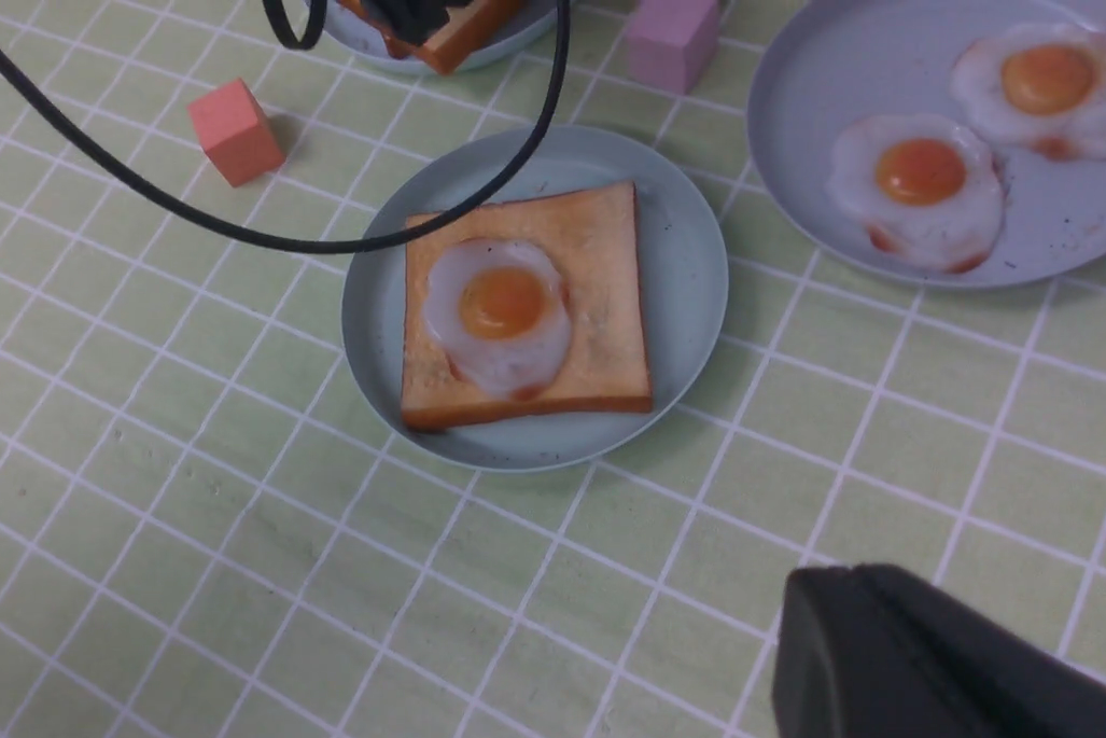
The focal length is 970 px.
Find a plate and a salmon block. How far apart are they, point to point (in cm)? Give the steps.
Plate: pixel (585, 157), depth ≈ 50.1 cm
Salmon block: pixel (240, 147), depth ≈ 53.3 cm
Gap across the image ≈ 18.4 cm
Depth gap = 53.3 - 50.1 = 3.2 cm
Distance = sqrt(gap across the image^2 + depth gap^2) = sqrt(18.4^2 + 3.2^2) = 18.7 cm
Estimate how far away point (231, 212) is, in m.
0.552
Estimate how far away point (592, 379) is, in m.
0.438
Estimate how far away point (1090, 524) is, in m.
0.387
